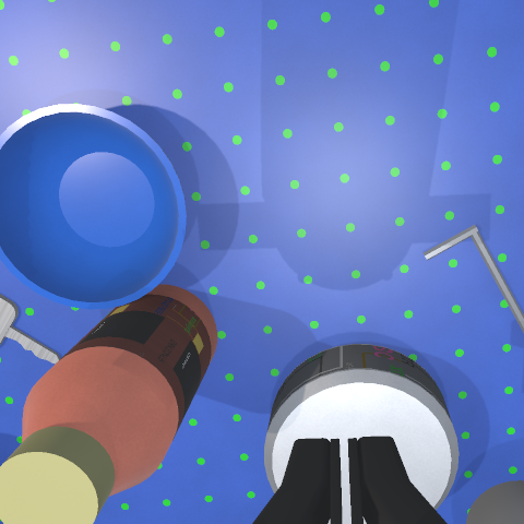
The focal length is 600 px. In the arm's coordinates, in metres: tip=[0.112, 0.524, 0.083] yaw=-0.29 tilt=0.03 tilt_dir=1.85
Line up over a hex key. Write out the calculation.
Hex key: at (496, 276)
Where the gripper would land: (342, 292)
Offset right in the picture ≈ 0.069 m
Offset up in the picture ≈ 0.007 m
Picture right, in the arm's axes = (cos(yaw), sin(yaw)) = (cos(-0.29), sin(-0.29)) = (0.958, -0.286)
Picture up, in the arm's axes = (-sin(yaw), cos(yaw)) = (0.286, 0.958)
Move = offset right × picture right + offset up × picture up = 0.069 × (0.958, -0.286) + 0.007 × (0.286, 0.958) = (0.068, -0.013) m
Goal = tip + move = (0.112, 0.524) + (0.068, -0.013) = (0.180, 0.511) m
Distance to move = √(0.068² + (-0.013)²) = 0.069 m
Lined up already (within 0.02 m)? 0.069 ≥ 0.02, so no
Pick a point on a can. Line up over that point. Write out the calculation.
Can: at (366, 407)
Where the gripper would land: (342, 292)
Offset right in the picture ≈ 0.009 m
Offset up in the picture ≈ -0.039 m
Picture right, in the arm's axes = (cos(yaw), sin(yaw)) = (cos(-0.29), sin(-0.29)) = (0.958, -0.286)
Picture up, in the arm's axes = (-sin(yaw), cos(yaw)) = (0.286, 0.958)
Move = offset right × picture right + offset up × picture up = 0.009 × (0.958, -0.286) + (-0.039) × (0.286, 0.958) = (-0.003, -0.040) m
Goal = tip + move = (0.112, 0.524) + (-0.003, -0.040) = (0.109, 0.484) m
Distance to move = √((-0.003)² + (-0.040)²) = 0.040 m
Lined up already (within 0.02 m)? 0.040 ≥ 0.02, so no
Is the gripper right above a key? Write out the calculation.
Key: at (0, 323)
Where the gripper would land: (342, 292)
Offset right in the picture ≈ -0.159 m
Offset up in the picture ≈ -0.008 m
Picture right, in the arm's axes = (cos(yaw), sin(yaw)) = (cos(-0.29), sin(-0.29)) = (0.958, -0.286)
Picture up, in the arm's axes = (-sin(yaw), cos(yaw)) = (0.286, 0.958)
Move = offset right × picture right + offset up × picture up = -0.159 × (0.958, -0.286) + (-0.008) × (0.286, 0.958) = (-0.155, 0.038) m
Goal = tip + move = (0.112, 0.524) + (-0.155, 0.038) = (-0.043, 0.562) m
Distance to move = √((-0.155)² + 0.038²) = 0.160 m
Lined up (within 0.02 m)? 0.160 ≥ 0.02, so no
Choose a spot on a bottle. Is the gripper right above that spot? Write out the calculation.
Bottle: at (107, 409)
Where the gripper would land: (342, 292)
Offset right in the picture ≈ -0.073 m
Offset up in the picture ≈ -0.003 m
Picture right, in the arm's axes = (cos(yaw), sin(yaw)) = (cos(-0.29), sin(-0.29)) = (0.958, -0.286)
Picture up, in the arm's axes = (-sin(yaw), cos(yaw)) = (0.286, 0.958)
Move = offset right × picture right + offset up × picture up = -0.073 × (0.958, -0.286) + (-0.003) × (0.286, 0.958) = (-0.071, 0.018) m
Goal = tip + move = (0.112, 0.524) + (-0.071, 0.018) = (0.041, 0.542) m
Distance to move = √((-0.071)² + 0.018²) = 0.073 m
Lined up (within 0.02 m)? 0.073 ≥ 0.02, so no
